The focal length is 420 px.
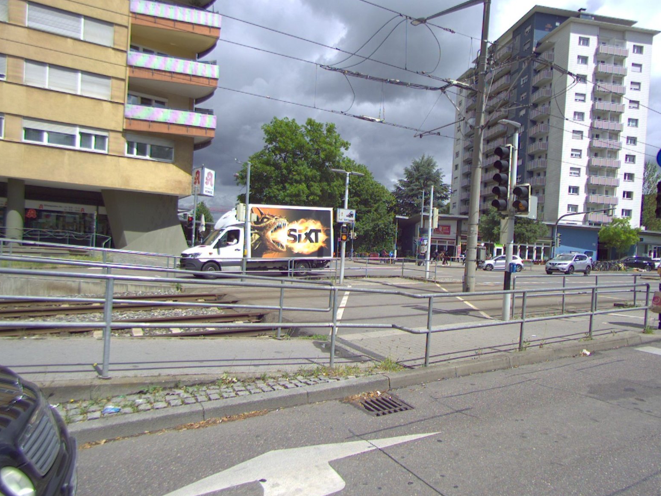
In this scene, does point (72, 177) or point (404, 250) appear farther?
point (404, 250)

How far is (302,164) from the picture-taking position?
3093cm

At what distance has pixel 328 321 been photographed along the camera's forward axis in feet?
26.2

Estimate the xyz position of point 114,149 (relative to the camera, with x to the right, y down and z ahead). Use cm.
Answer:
(-1183, -516, 2321)

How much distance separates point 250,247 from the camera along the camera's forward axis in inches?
728

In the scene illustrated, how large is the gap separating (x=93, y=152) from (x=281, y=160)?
1208 centimetres

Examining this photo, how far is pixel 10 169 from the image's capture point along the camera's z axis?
833 inches

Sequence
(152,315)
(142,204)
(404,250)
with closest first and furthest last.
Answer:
(152,315)
(142,204)
(404,250)

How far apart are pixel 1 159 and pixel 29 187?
4105 millimetres

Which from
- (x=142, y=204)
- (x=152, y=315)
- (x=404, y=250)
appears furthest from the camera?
(x=404, y=250)

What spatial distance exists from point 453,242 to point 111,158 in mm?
46698

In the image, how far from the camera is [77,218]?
85.6ft

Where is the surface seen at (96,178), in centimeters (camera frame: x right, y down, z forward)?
(-1261, -359, 2284)

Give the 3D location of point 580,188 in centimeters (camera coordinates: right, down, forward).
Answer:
(3900, -888, 6544)

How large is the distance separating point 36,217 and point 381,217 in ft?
144

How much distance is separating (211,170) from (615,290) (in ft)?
69.0

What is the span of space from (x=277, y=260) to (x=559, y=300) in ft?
38.9

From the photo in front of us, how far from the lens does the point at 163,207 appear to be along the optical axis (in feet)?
83.7

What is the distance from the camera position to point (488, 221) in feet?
166

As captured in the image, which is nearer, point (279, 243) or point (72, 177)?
point (279, 243)

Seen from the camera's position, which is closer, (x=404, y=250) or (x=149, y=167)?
(x=149, y=167)

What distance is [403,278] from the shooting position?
17756mm

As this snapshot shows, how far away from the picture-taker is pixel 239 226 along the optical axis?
18383mm
